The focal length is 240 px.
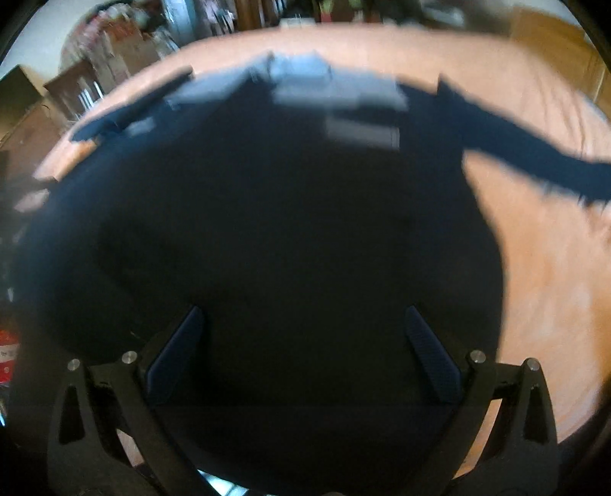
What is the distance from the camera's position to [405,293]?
128 millimetres

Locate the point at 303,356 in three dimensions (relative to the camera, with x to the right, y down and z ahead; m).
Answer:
(0.000, 0.059, 0.113)

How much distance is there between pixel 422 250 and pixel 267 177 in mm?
127

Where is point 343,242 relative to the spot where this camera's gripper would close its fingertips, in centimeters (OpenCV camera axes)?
(2.5, -3.7, 1.9)

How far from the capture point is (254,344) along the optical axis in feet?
0.39

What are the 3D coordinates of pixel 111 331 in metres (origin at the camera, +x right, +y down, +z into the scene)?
(-0.139, 0.064, 0.120)

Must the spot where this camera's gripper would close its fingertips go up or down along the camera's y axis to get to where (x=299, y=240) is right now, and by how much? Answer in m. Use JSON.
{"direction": "up", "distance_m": 0.039}

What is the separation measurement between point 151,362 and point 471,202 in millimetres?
238

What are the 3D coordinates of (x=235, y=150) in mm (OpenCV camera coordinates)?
(-62, -87, 201)

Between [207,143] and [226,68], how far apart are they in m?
0.34

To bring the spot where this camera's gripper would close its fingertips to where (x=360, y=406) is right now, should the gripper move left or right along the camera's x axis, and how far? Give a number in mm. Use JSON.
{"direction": "right", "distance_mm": 28}

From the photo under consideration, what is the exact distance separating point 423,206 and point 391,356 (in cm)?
11.2

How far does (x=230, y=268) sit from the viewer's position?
5.60 inches

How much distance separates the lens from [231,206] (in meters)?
0.17

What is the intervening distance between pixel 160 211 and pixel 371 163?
181mm

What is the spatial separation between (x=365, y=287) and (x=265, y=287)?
0.190 feet

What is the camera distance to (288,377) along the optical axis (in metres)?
0.11

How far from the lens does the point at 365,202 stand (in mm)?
164

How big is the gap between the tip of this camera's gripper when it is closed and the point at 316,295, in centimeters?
1.0

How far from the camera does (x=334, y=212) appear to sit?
161mm

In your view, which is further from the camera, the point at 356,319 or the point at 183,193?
the point at 183,193

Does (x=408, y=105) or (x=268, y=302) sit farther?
(x=408, y=105)

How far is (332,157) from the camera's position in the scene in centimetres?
18.9

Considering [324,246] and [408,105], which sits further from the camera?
[408,105]

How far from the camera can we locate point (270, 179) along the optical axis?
17.9 cm
